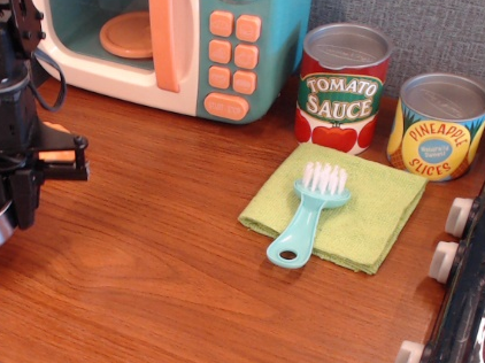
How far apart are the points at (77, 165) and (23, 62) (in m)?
0.071
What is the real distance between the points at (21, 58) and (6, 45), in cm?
1.6
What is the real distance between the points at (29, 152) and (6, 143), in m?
0.015
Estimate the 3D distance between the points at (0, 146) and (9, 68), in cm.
5.4
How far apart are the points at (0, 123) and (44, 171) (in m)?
0.044
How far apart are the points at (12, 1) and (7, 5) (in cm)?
3.5
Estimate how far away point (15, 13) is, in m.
0.373
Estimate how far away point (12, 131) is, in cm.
42.4
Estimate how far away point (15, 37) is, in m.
0.394
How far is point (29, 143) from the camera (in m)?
0.439
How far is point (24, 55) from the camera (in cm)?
39.9
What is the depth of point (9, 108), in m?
0.413
